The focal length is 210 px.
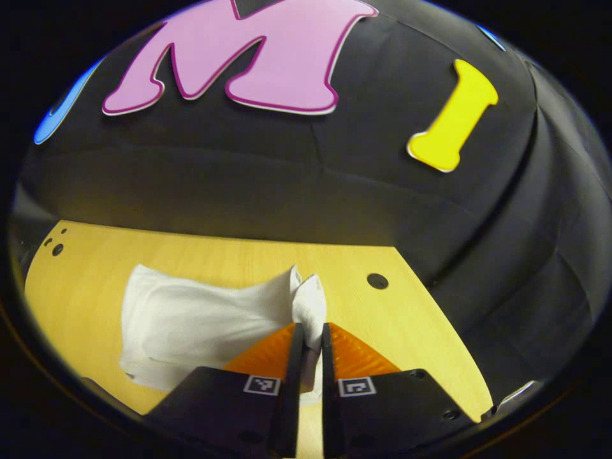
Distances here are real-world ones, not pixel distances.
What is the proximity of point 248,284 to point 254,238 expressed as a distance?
12.1cm

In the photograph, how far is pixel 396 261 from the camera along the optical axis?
1.588 feet

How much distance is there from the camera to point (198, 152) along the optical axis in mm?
239

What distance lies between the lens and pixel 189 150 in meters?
0.233

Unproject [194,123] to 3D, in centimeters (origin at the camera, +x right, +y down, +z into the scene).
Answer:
(-14.7, -15.7, 20.3)

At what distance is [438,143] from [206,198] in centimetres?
41.7

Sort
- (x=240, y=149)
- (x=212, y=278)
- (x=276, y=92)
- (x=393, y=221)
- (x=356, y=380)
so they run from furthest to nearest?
(x=393, y=221)
(x=212, y=278)
(x=240, y=149)
(x=276, y=92)
(x=356, y=380)

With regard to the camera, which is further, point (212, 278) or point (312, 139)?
point (212, 278)

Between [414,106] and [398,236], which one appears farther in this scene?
[398,236]

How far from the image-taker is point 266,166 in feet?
0.919

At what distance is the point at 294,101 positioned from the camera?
0.674 feet

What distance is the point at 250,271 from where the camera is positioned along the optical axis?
358 millimetres

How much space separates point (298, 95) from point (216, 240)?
348 millimetres

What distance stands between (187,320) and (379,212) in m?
0.399

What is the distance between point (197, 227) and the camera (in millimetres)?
368

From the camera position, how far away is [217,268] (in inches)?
13.67

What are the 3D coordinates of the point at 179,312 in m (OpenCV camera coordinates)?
(-0.181, 0.130, 0.226)

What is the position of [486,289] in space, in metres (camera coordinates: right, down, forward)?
(0.573, 0.214, 0.431)

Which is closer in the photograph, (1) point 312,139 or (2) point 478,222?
(1) point 312,139

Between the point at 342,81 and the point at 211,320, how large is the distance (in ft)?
1.285

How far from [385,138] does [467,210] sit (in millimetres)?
373

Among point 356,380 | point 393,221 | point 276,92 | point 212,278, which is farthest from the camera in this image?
point 393,221

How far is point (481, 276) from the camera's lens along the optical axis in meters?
0.454
